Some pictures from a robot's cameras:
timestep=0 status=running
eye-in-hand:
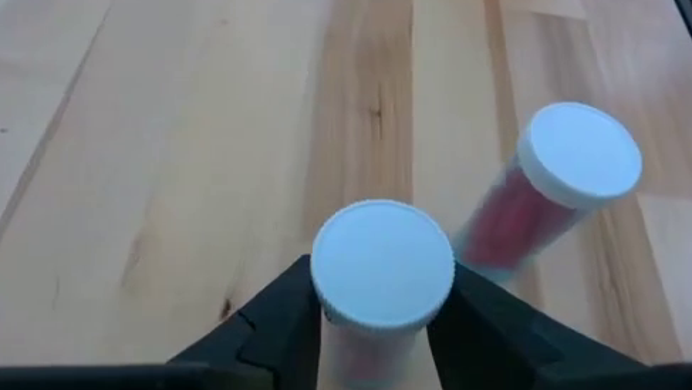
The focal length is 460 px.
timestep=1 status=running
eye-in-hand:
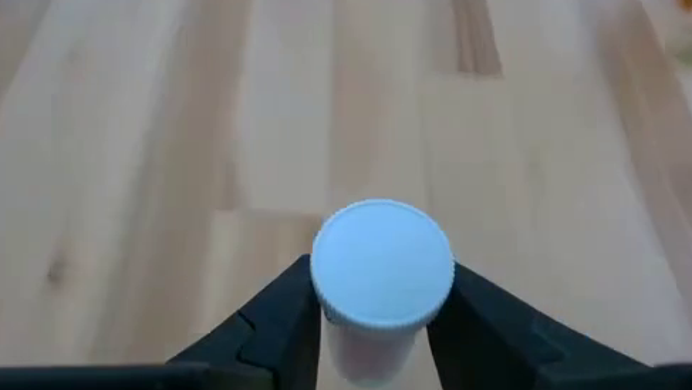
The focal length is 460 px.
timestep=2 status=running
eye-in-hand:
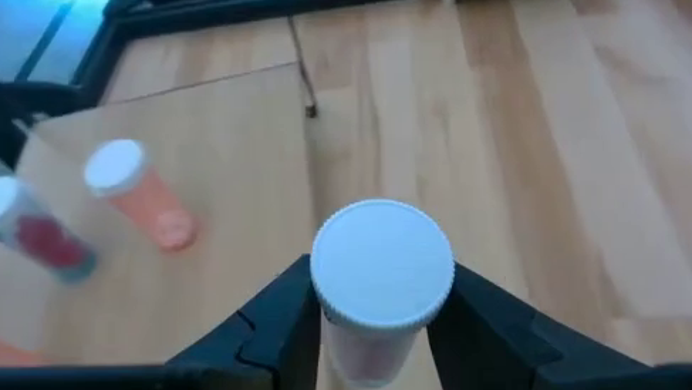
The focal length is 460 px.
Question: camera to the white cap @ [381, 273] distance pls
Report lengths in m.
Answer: 0.084 m

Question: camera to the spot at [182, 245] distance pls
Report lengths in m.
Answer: 0.236 m

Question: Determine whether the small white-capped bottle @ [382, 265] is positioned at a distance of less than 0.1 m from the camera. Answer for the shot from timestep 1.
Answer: yes

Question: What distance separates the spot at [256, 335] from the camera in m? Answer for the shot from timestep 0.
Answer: 0.066 m

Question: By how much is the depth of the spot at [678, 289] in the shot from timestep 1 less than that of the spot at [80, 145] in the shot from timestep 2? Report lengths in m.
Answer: 0.117 m

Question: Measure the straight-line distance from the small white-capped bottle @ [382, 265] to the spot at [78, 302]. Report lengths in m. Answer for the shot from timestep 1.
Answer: 0.137 m

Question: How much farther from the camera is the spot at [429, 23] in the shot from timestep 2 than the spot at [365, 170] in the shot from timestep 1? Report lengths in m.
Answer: 0.183 m

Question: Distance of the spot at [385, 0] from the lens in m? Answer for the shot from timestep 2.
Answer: 0.413 m

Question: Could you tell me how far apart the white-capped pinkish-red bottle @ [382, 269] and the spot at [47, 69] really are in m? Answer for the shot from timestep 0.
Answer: 0.166 m

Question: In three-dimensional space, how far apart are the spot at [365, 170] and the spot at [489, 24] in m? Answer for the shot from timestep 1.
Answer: 0.118 m

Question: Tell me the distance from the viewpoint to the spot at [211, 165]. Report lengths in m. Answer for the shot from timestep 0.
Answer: 0.161 m

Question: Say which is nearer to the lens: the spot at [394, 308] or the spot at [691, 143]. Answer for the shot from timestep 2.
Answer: the spot at [394, 308]

